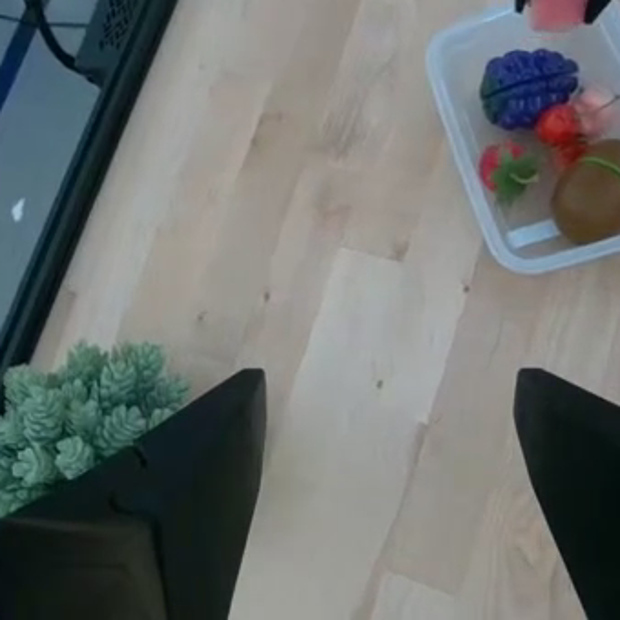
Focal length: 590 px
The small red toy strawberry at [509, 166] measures 36 millimeters across.
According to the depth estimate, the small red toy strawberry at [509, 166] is 371 millimeters from the camera.
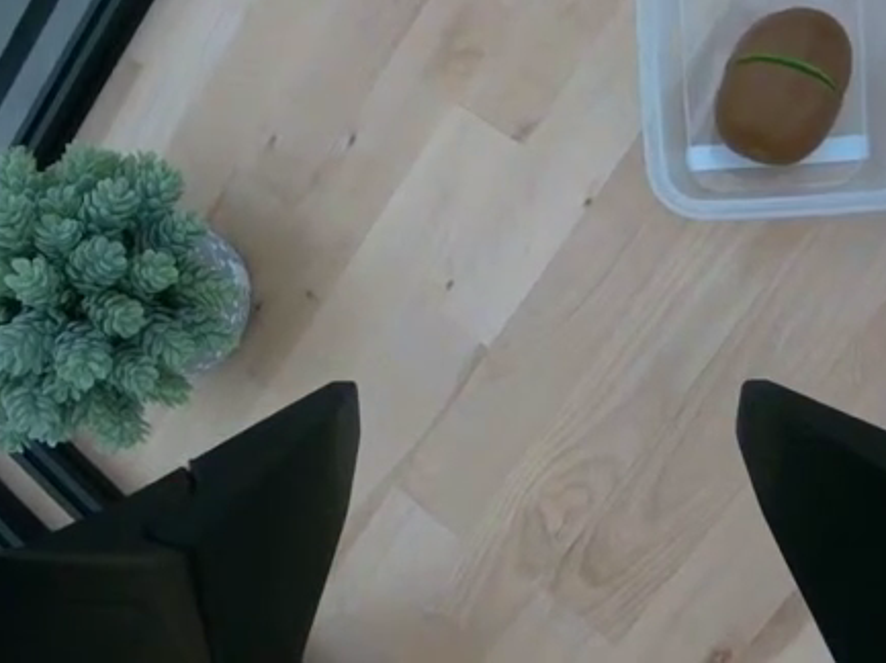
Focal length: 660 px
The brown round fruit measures 48 millimeters across.
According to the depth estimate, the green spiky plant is 277 millimeters from the camera.
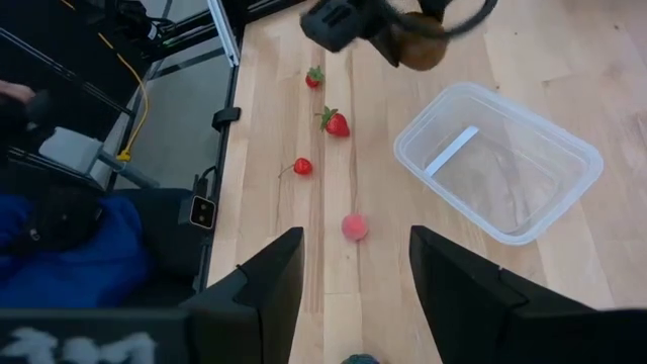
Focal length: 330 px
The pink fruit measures 30 millimeters across.
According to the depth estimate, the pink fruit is 394 millimeters from the camera.
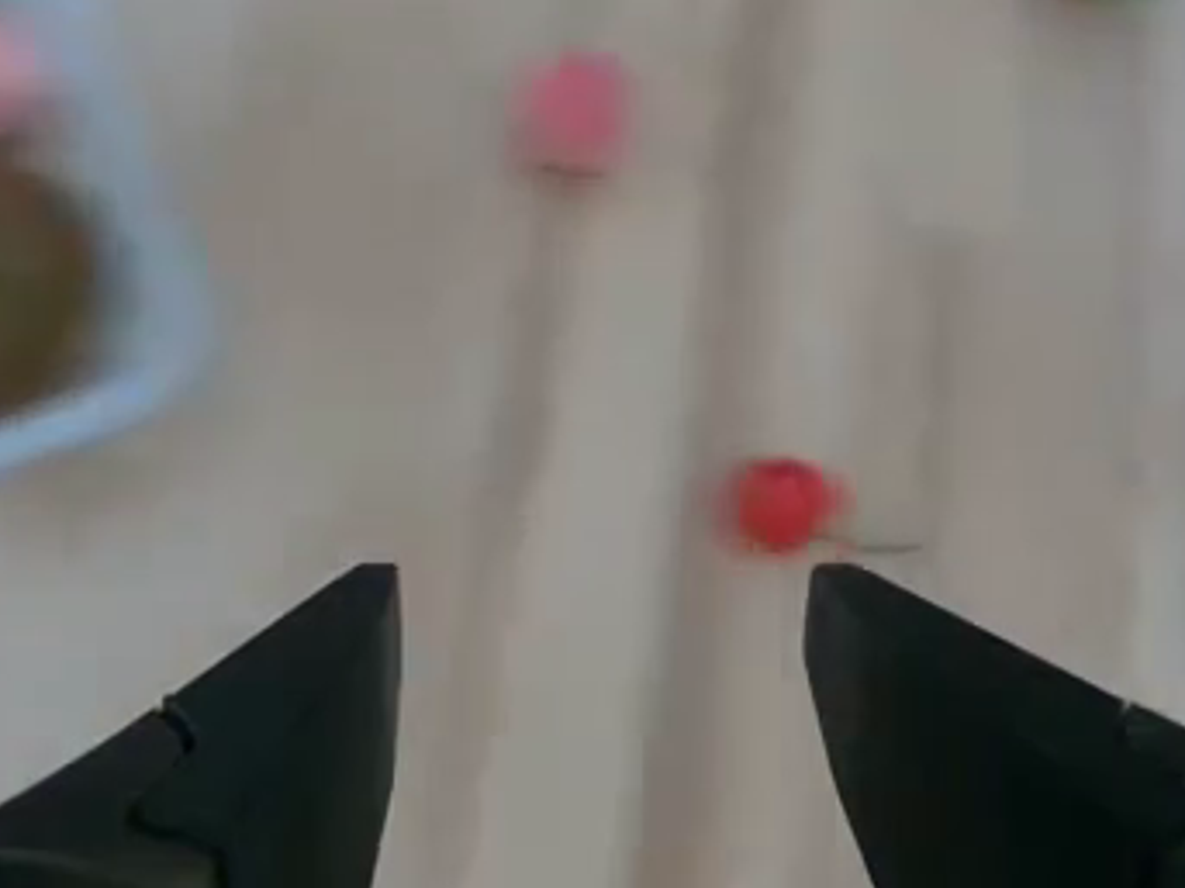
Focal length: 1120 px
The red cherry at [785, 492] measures 29 millimeters across.
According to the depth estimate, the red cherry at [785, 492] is 290 millimeters from the camera.
